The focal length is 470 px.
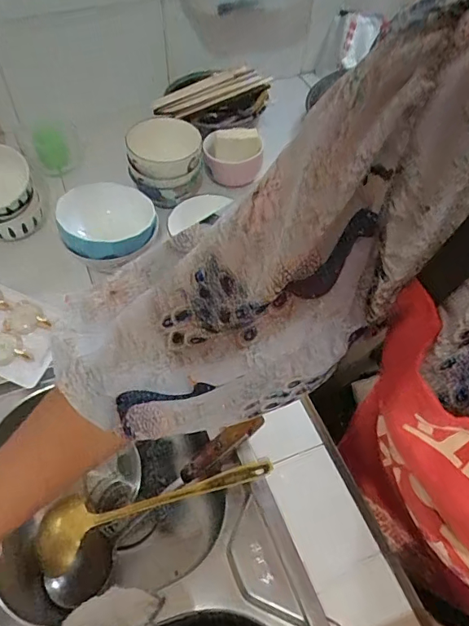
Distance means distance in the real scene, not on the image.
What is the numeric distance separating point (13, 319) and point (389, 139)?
0.58 metres

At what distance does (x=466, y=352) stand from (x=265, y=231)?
5.19 inches

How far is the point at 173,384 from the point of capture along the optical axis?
326mm

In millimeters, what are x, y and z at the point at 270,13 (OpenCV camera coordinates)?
(68, -562, 890)

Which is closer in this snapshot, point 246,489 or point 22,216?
point 246,489

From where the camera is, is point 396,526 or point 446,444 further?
point 396,526

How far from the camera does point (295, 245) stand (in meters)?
0.26

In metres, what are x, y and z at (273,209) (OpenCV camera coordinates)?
(0.023, -0.062, 0.288)

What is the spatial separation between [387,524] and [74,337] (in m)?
0.51

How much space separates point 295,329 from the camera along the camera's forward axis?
0.30 m

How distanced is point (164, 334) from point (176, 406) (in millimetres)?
53

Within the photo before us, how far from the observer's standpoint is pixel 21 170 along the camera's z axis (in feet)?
2.58

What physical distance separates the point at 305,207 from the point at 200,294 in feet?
0.35

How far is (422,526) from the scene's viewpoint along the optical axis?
45.7 cm

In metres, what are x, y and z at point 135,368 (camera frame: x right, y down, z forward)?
(-0.072, 0.041, 0.344)

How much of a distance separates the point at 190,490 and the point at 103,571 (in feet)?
0.57

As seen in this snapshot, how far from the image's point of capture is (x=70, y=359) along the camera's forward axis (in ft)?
1.18

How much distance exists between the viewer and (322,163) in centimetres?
23.7

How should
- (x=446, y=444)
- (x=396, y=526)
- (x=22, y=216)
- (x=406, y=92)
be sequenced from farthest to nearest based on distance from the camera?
(x=22, y=216) → (x=396, y=526) → (x=446, y=444) → (x=406, y=92)

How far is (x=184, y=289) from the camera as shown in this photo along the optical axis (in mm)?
337

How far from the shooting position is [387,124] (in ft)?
0.73

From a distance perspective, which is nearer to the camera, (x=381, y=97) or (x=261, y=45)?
(x=381, y=97)

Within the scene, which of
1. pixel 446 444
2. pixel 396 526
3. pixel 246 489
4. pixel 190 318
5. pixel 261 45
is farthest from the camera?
pixel 261 45
